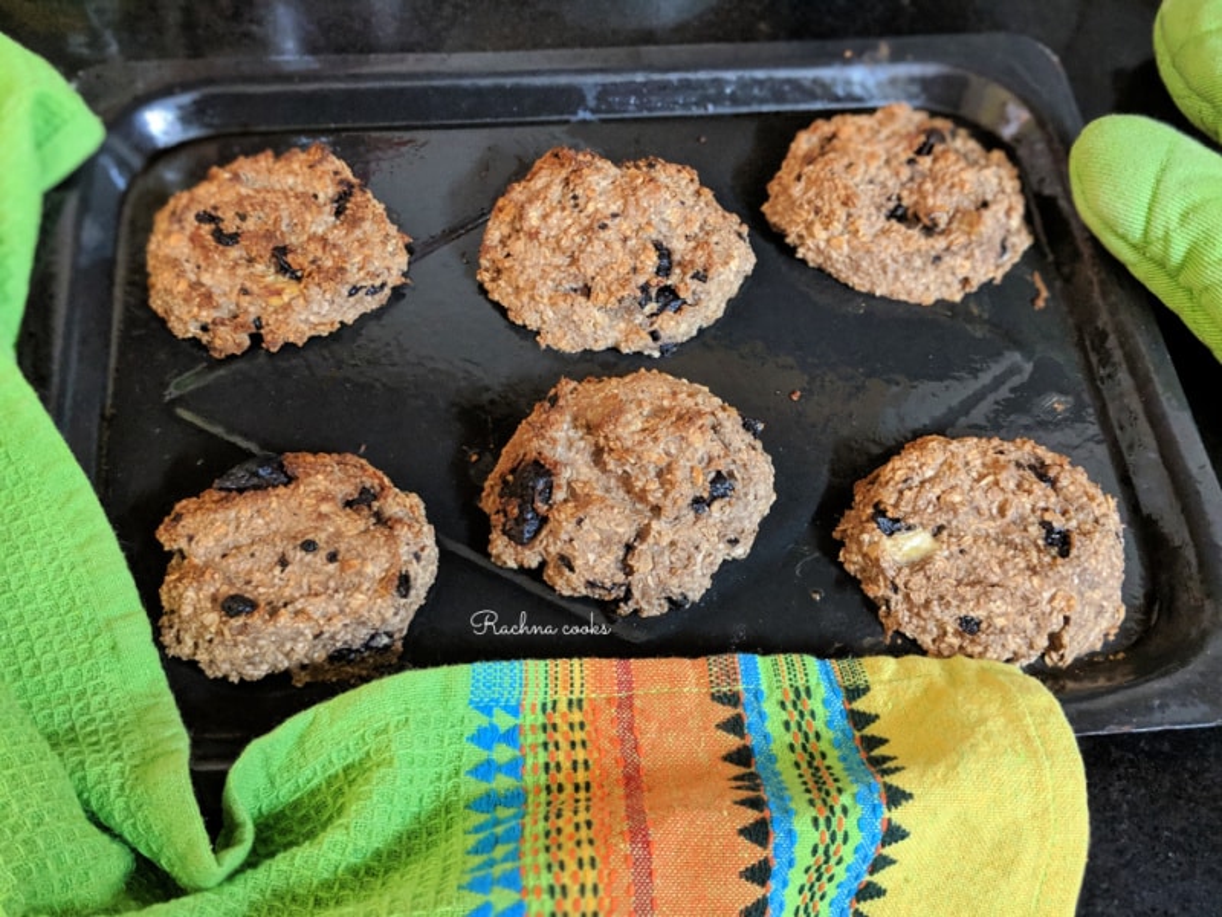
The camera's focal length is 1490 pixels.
<question>How long is the raisin seen at (526, 500), as best you can tell? No need to be exact. Use a full sentence.</question>
<answer>Measured end to end, the raisin seen at (526, 500) is approximately 2 centimeters.</answer>
